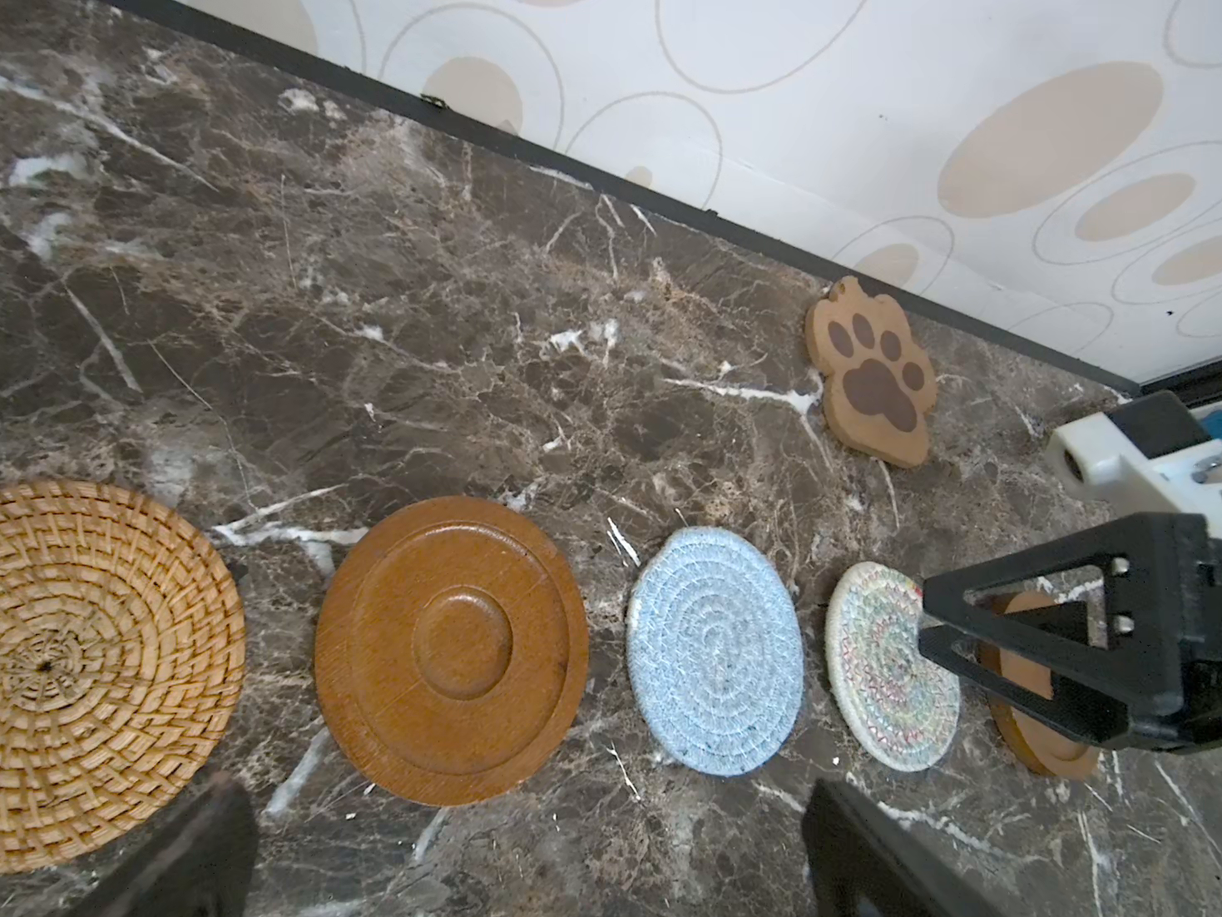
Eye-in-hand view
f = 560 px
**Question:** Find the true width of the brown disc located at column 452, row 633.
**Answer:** 10.8 centimetres

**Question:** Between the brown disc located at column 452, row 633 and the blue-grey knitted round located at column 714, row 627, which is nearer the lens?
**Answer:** The brown disc

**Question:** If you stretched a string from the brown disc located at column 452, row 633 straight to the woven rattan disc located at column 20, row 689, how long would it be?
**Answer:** 13.4 centimetres

